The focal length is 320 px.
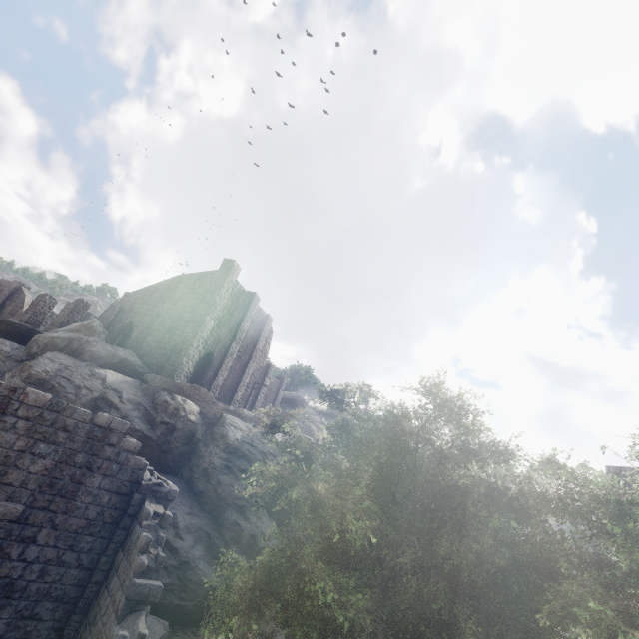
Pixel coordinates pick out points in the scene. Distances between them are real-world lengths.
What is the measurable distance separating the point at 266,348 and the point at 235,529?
23795mm

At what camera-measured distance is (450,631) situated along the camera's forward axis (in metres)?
7.04

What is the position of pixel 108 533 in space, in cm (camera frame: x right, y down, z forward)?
(-686, 695, 1038)

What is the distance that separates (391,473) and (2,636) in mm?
11325

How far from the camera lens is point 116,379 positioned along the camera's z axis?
1927cm

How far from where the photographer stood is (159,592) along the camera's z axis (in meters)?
8.30

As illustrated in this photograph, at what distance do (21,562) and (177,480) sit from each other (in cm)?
882

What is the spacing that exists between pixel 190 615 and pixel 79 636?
262 inches

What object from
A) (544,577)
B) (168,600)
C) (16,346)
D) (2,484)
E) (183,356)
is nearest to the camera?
(544,577)

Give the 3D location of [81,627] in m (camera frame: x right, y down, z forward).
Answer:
(-6.78, 8.77, 9.09)

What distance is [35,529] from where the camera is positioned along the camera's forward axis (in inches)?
367

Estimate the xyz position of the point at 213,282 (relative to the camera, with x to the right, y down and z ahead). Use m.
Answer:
(-9.58, -3.37, 28.80)

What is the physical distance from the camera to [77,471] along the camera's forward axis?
33.3ft

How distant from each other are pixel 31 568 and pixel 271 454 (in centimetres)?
1127

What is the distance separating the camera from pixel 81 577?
32.0 feet

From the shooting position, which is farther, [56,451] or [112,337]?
[112,337]

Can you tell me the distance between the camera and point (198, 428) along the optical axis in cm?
1922

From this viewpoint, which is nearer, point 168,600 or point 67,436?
point 67,436

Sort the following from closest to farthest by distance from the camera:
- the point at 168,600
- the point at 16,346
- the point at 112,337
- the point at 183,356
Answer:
the point at 168,600 → the point at 16,346 → the point at 183,356 → the point at 112,337

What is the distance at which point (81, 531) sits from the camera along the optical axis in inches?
392

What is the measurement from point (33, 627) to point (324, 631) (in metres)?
8.76

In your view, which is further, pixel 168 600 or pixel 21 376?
pixel 21 376

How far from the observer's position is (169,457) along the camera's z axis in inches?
712
